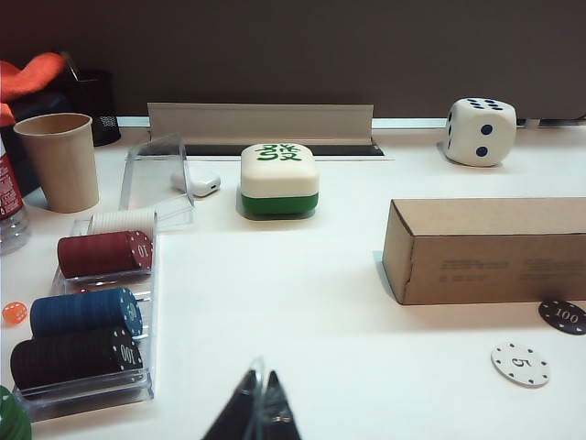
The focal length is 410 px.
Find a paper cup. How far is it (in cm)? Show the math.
Pixel: (58, 142)
Edge pixels: (52, 114), (60, 211)
Size in pixels = sqrt((60 - 52)^2 + (211 - 114)^2) = 97 px
Real size ≈ 10.8 cm
Distance = focal length * real size / size in pixels = 410 * 10.8 / 97 = 45.6 cm
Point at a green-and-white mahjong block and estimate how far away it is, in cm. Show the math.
Pixel: (279, 178)
Edge pixels: (241, 178), (318, 178)
Size in pixels = 318 - 241 = 77 px
Real size ≈ 8.2 cm
Distance = focal length * real size / size in pixels = 410 * 8.2 / 77 = 43.7 cm
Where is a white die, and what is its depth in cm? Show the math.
Pixel: (481, 126)
Edge pixels: (476, 165), (484, 98)
Size in pixels = sqrt((484 - 476)^2 + (165 - 98)^2) = 67 px
Real size ≈ 10.0 cm
Distance = focal length * real size / size in pixels = 410 * 10.0 / 67 = 61.2 cm
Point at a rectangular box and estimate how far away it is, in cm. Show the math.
Pixel: (454, 251)
Edge pixels: (484, 199), (485, 302)
Size in pixels = sqrt((485 - 484)^2 + (302 - 199)^2) = 103 px
Real size ≈ 8.7 cm
Distance = focal length * real size / size in pixels = 410 * 8.7 / 103 = 34.6 cm
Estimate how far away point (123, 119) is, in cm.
69.5
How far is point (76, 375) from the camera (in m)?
0.240
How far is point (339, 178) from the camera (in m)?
0.564
